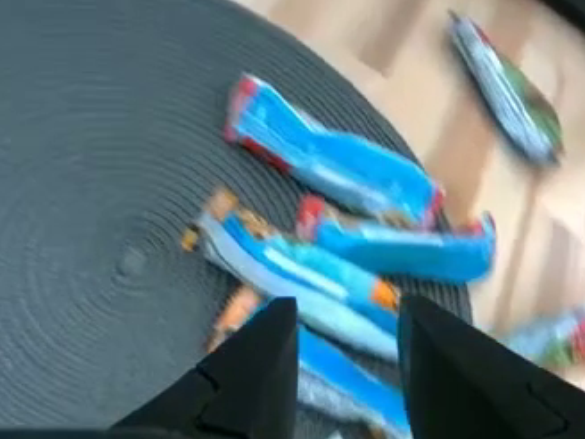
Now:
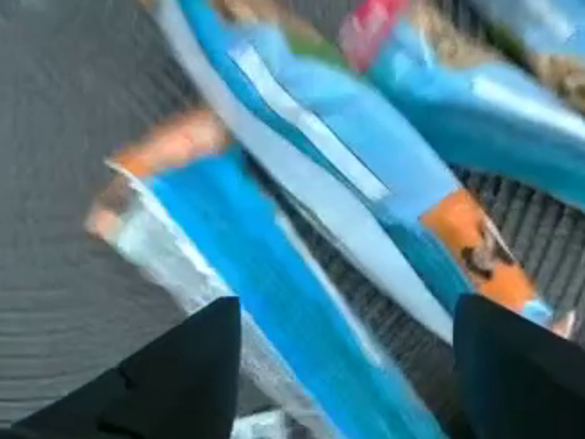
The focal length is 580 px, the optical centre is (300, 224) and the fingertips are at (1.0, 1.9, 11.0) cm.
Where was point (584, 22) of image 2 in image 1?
[388, 194]
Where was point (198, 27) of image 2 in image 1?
[246, 247]
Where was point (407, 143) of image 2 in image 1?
[347, 268]
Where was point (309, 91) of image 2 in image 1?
[300, 258]
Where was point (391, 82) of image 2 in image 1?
[326, 243]
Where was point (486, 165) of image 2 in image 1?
[381, 267]
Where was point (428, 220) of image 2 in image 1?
[372, 298]
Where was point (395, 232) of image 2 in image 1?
[362, 311]
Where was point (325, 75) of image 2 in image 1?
[303, 249]
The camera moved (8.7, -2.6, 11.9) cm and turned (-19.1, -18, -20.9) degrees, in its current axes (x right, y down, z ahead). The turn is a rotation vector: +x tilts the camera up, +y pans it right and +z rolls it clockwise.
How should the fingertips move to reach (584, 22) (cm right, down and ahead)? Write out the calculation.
Same point in image 1: (388, 194)
Lens distortion: small
With the camera's turn undone = (388, 194) rotated by (19.1, 18, 20.9) degrees = (648, 56)
Disparity in x = 648 - 584 = 64 px
Pixels from centre = 648 - 300 = 348 px
Depth = (focal length · move right - pixels from centre · move ahead) / disparity = (580 · 8.7 - 348 · 11.9) / 64 = (5046 - 4141.2) / 64 = 904.8 / 64 = 14.1 cm
Right of the camera = (x - centre x) · depth / focal length = (584 - 300) · 14.1 / 580 = 6.9 cm
Down from the camera = (y - centre y) · depth / focal length = (22 - 224) · 14.1 / 580 = -4.9 cm
Offset = (right, down, depth) - fingertips = (6.9, -4.9, 14.1) - (1.0, 1.9, 11.0) = (5.9, -6.8, 3.1) cm
Between the fingers? no
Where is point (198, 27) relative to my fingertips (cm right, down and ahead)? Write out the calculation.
Same point in image 1: (246, 247)
Lens distortion: small
With the camera's turn undone = (246, 247) rotated by (19.1, 18, 20.9) degrees = (462, 62)
Disparity in x = 462 - 198 = 264 px
Pixels from centre = 462 - 300 = 162 px
Depth = (focal length · move right - pixels from centre · move ahead) / disparity = (580 · 8.7 - 162 · 11.9) / 264 = (5046 - 1927.8) / 264 = 3118.2 / 264 = 11.8 cm
Right of the camera = (x - centre x) · depth / focal length = (198 - 300) · 11.8 / 580 = -2.1 cm
Down from the camera = (y - centre y) · depth / focal length = (27 - 224) · 11.8 / 580 = -4.0 cm
Offset = (right, down, depth) - fingertips = (-2.1, -4.0, 11.8) - (1.0, 1.9, 11.0) = (-3.1, -5.9, 0.8) cm
Between the fingers? no
